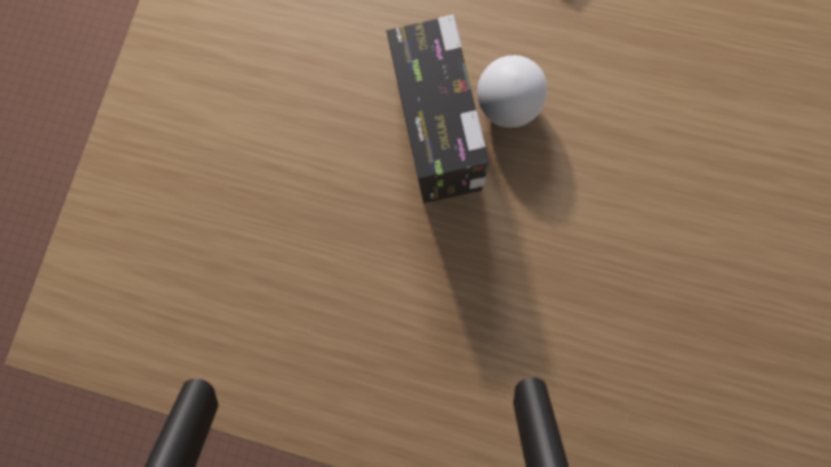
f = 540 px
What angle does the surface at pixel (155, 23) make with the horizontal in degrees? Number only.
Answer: 0
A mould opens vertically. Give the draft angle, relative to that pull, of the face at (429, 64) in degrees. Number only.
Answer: 90
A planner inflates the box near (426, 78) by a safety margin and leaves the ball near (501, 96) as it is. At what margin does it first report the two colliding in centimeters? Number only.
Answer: 1
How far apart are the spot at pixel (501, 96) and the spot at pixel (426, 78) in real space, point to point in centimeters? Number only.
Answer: 7
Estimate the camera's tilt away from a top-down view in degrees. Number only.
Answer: 10
